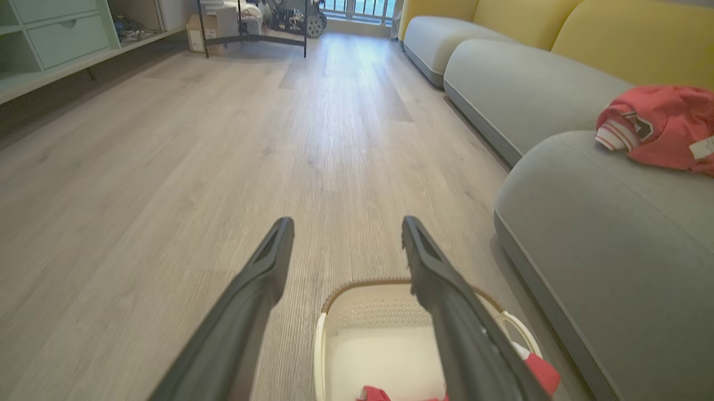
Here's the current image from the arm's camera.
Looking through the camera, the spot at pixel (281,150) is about 1019 mm away.
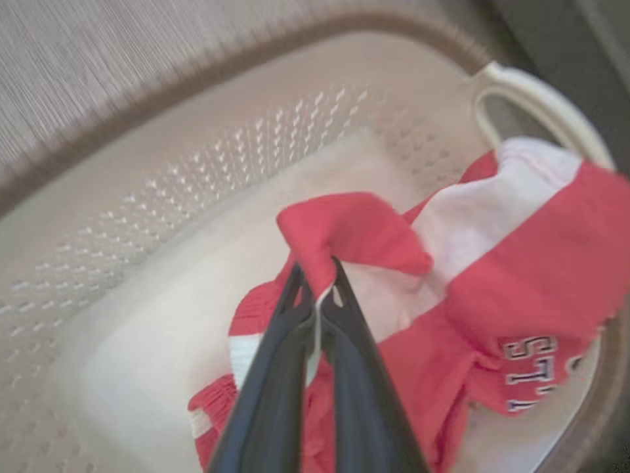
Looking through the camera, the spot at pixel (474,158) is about 176 mm away.
